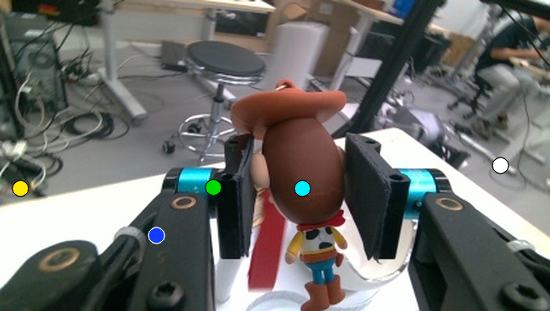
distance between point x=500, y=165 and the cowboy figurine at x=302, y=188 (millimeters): 2878
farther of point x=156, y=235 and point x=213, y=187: point x=213, y=187
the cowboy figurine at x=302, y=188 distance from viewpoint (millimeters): 95
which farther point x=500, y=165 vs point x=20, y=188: point x=500, y=165
